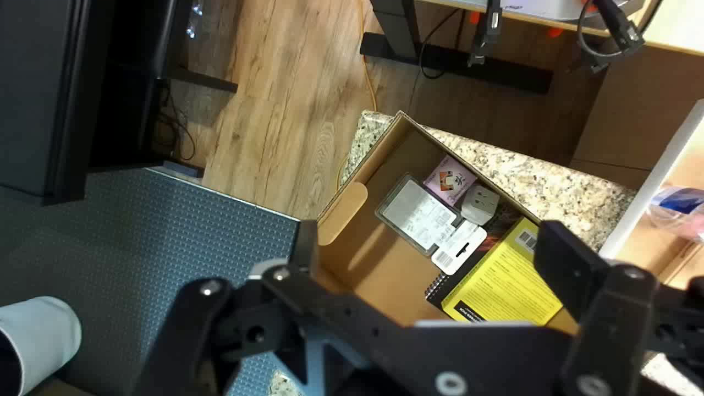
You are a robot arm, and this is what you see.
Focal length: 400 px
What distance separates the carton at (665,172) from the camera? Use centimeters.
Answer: It's 61.7 centimeters away.
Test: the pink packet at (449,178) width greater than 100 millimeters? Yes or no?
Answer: no
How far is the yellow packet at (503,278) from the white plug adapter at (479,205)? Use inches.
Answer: 5.2 inches
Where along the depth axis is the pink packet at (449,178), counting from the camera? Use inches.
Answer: That's 25.3 inches.
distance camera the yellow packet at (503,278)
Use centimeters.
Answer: 67.0 centimeters.
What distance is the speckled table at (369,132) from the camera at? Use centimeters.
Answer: Depth: 70.8 centimeters.
